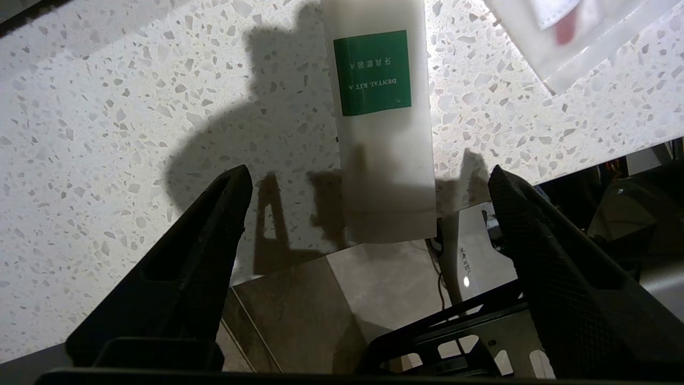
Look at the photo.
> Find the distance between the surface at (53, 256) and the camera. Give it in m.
Depth: 0.178 meters.
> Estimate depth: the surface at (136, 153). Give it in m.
0.157 meters.
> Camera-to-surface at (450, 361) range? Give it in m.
About 0.274 meters from the camera.
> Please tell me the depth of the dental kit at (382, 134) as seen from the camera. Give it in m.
I'd estimate 0.141 meters.
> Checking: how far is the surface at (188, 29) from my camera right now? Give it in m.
The depth is 0.137 meters.
